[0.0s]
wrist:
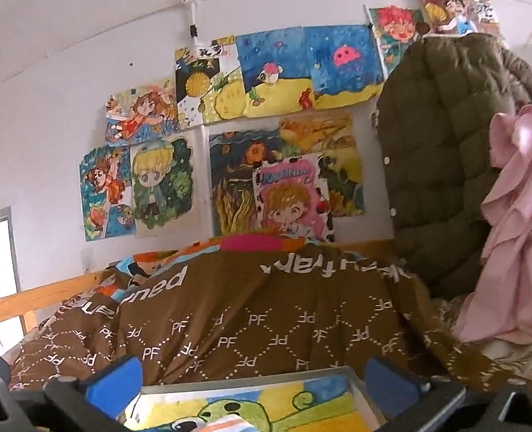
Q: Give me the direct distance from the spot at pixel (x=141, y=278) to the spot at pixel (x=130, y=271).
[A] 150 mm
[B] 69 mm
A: [B]
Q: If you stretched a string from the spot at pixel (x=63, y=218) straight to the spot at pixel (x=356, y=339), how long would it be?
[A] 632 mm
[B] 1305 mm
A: [B]
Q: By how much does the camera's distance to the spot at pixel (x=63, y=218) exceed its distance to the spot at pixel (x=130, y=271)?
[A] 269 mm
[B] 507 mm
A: [A]
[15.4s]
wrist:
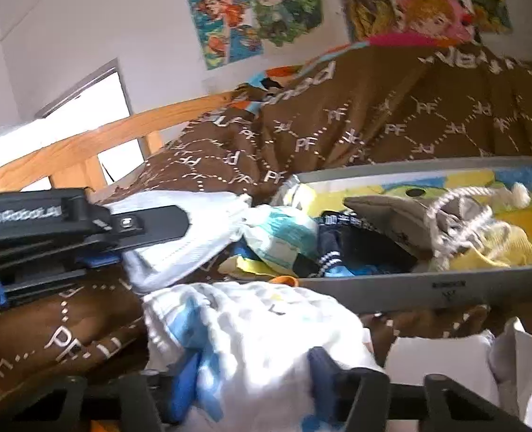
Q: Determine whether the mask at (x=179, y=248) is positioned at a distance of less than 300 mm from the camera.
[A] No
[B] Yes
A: [B]
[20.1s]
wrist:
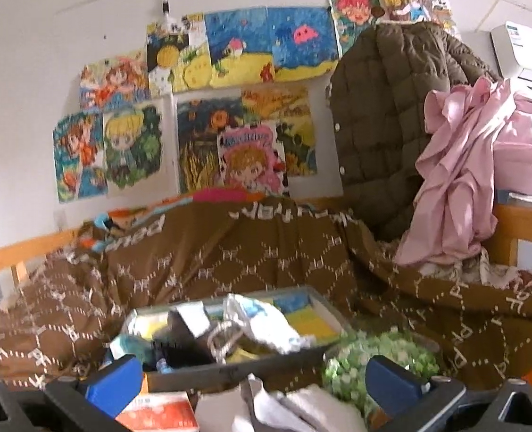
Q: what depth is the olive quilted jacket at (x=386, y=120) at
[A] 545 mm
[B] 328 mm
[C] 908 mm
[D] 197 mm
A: [C]
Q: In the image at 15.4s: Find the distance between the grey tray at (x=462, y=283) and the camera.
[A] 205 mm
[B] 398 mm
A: [A]
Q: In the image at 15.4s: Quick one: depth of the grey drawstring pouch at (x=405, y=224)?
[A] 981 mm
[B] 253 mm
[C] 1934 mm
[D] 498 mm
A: [B]
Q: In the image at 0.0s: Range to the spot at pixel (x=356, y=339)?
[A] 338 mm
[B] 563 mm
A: [B]
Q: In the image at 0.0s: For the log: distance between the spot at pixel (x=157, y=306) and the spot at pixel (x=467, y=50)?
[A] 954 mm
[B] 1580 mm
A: [A]
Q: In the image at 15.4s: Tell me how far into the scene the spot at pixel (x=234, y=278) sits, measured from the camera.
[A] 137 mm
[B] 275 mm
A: [B]
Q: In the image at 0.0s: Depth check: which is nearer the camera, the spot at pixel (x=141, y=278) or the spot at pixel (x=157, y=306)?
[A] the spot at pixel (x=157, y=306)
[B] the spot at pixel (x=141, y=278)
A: [A]
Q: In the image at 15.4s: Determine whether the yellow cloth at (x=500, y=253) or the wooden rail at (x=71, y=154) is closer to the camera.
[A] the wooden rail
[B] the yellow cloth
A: [B]
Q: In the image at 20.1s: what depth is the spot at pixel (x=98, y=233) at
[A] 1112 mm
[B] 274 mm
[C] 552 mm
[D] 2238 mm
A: [A]
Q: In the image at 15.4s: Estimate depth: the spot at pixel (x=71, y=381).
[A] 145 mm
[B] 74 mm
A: [B]
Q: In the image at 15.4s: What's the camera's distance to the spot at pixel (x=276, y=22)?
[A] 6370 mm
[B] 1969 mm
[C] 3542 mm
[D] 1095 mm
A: [D]
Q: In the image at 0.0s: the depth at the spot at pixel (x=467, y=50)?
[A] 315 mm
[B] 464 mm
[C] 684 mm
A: [C]
